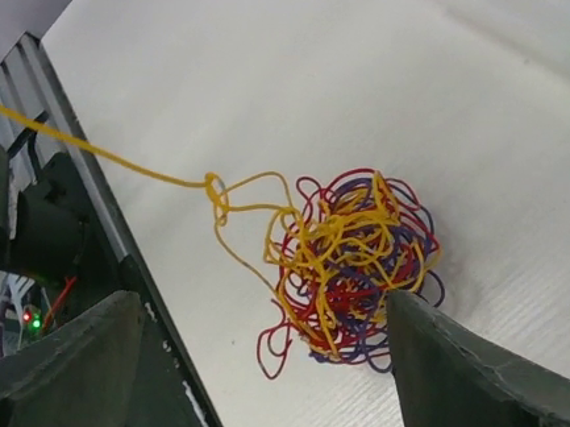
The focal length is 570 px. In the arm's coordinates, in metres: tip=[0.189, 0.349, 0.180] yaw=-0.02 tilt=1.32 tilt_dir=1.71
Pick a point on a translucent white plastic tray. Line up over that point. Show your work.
Translucent white plastic tray: pixel (533, 0)
Spot straight below the gripper: (445, 378)
Error right in the image ≈ 0.075 m
Error up in the image ≈ 0.164 m
Image right, in the arm's axes = (cos(yaw), sin(yaw)) = (cos(-0.02), sin(-0.02)) = (1.000, -0.020)
Image up, in the arm's axes = (-sin(yaw), cos(yaw)) = (0.020, 1.000)
Move = error right × image right + error up × image up = 0.075 × (1.000, -0.020) + 0.164 × (0.020, 1.000) = (0.078, 0.163) m
Target = tip + move = (0.189, 0.349) + (0.078, 0.163) = (0.267, 0.512) m
Length of the move = √(0.078² + 0.163²) = 0.181 m
Lined up before the move (within 0.02 m)? 0.181 ≥ 0.02, so no
